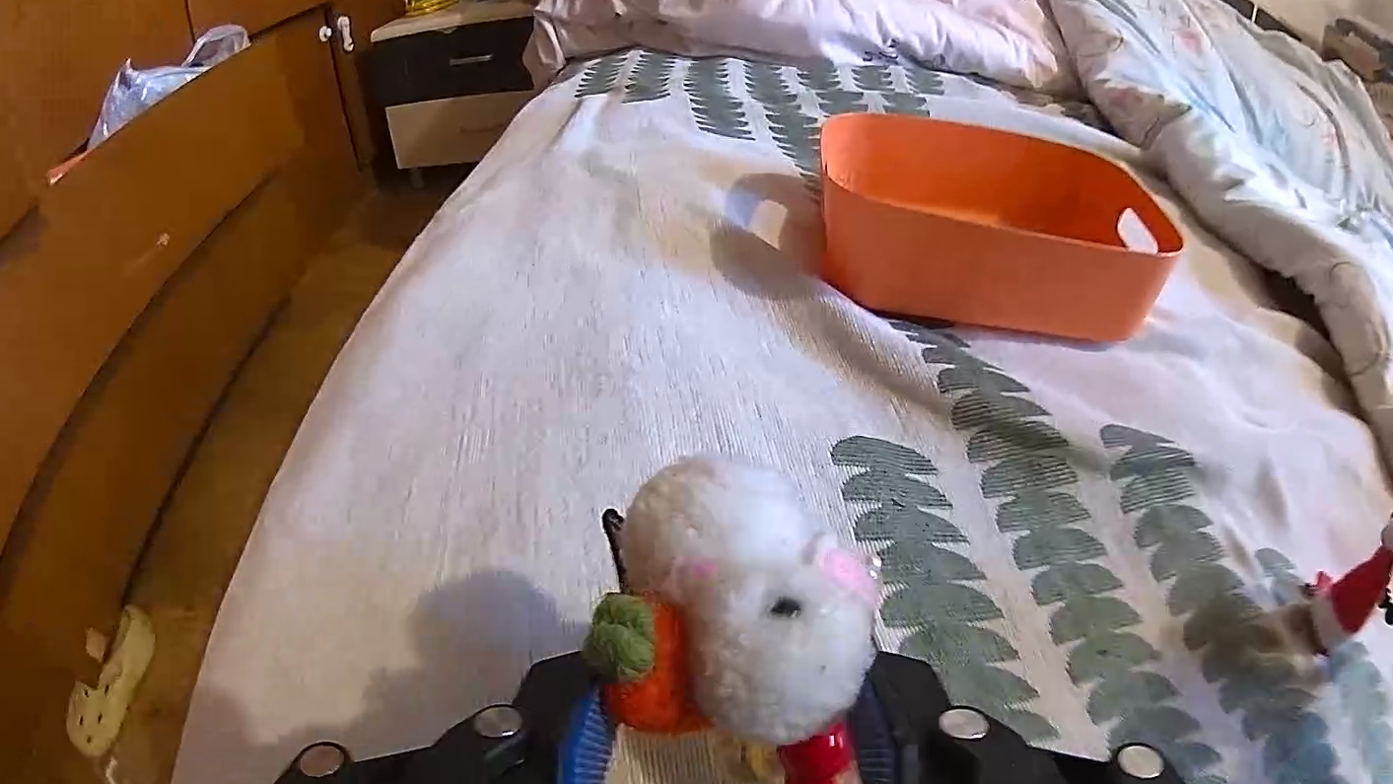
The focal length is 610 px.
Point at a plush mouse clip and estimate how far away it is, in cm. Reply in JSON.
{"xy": [758, 604], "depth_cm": 8.8}
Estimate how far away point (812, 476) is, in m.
0.223
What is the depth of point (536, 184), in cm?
37.1
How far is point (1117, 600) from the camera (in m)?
0.196
